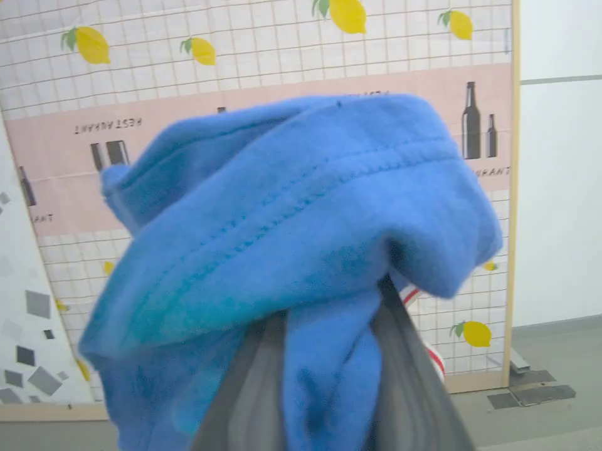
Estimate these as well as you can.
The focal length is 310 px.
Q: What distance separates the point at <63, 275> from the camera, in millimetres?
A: The point at <63, 275> sits about 860 mm away.
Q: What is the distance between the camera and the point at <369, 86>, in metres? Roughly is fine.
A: Depth: 0.72 m.
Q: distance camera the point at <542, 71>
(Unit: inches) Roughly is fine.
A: Somewhere near 33 in.
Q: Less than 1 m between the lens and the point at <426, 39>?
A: yes
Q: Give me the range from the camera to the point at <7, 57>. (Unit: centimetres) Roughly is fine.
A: Depth: 71 cm.
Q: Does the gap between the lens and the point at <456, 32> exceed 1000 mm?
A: no
